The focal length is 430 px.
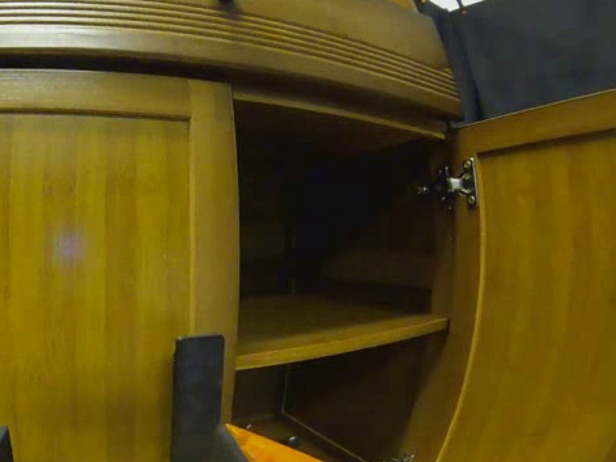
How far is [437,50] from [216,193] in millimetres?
347

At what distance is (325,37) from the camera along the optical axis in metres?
0.33

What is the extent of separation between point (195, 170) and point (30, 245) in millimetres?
116

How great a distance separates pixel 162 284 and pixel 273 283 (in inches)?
16.62

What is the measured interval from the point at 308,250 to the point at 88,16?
51.2 centimetres

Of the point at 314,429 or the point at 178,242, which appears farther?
the point at 314,429

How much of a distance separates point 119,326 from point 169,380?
54mm

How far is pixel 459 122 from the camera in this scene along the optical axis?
43.5cm

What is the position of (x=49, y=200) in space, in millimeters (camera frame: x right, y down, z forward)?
(-144, -21, 202)

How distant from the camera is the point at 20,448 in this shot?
0.596 feet

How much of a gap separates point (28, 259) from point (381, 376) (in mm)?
473

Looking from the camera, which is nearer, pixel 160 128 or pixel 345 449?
pixel 160 128

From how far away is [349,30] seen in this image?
1.157 feet

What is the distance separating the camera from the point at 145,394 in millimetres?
232

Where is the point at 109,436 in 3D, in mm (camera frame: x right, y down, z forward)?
(-114, 153, 217)

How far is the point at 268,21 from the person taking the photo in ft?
0.98

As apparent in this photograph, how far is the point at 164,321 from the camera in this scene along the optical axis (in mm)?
241

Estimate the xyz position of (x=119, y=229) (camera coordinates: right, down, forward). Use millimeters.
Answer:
(-110, -1, 227)

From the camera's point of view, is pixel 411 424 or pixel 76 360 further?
pixel 411 424

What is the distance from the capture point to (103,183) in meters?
0.22

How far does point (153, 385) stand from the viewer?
0.23 meters
